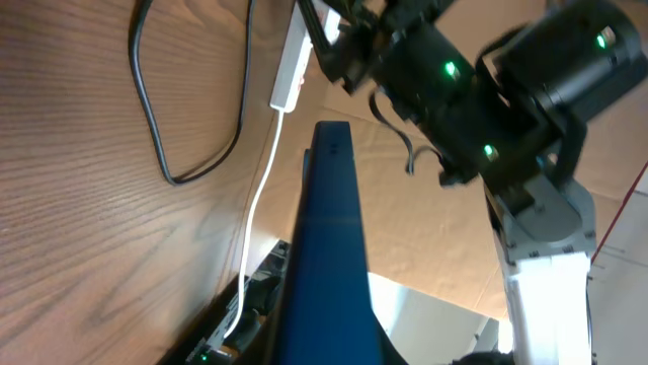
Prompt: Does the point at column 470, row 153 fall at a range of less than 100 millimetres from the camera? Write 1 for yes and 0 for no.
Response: 0

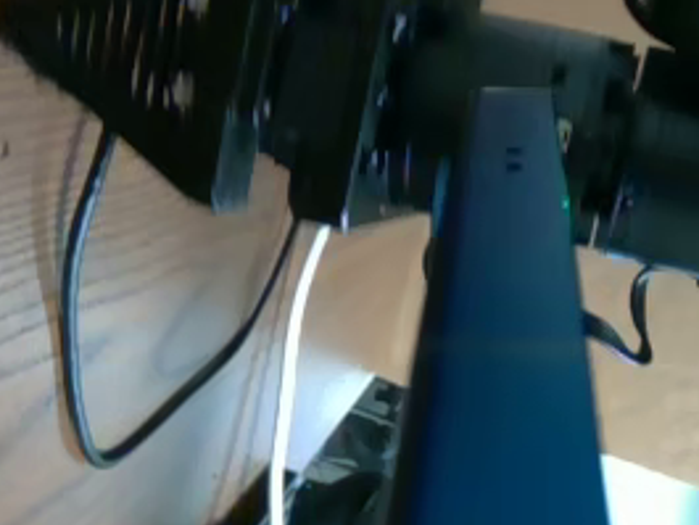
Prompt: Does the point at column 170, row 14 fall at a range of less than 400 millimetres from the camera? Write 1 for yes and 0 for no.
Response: 1

